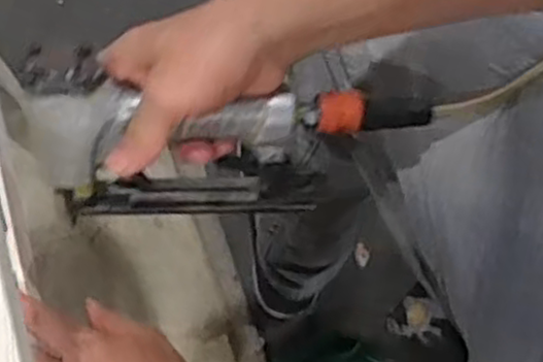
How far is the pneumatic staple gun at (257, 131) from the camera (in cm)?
49.3
